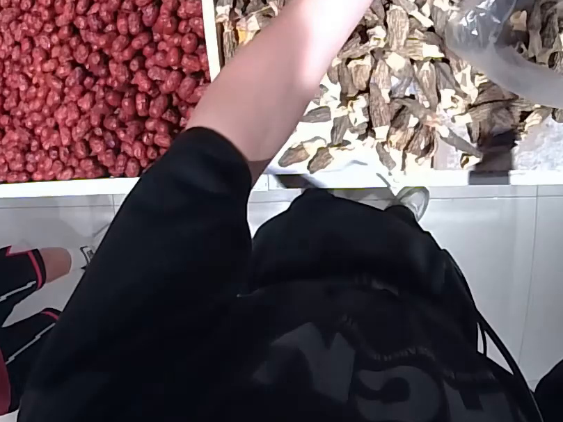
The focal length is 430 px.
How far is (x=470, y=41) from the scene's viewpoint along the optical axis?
390 mm

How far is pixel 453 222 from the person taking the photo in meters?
1.445

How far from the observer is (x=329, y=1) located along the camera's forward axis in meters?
0.309

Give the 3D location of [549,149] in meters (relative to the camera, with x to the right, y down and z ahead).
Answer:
(0.392, -0.090, 0.533)

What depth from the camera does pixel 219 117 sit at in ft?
0.995

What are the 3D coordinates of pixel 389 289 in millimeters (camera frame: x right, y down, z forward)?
(112, 83, 434)

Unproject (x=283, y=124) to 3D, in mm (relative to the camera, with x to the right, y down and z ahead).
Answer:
(1, -67, 329)

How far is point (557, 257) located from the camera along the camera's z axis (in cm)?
136.4

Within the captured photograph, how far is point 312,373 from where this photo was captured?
9.09 inches

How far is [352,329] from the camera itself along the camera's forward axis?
303 millimetres

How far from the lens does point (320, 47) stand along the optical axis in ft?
1.049

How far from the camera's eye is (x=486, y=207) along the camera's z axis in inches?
54.78
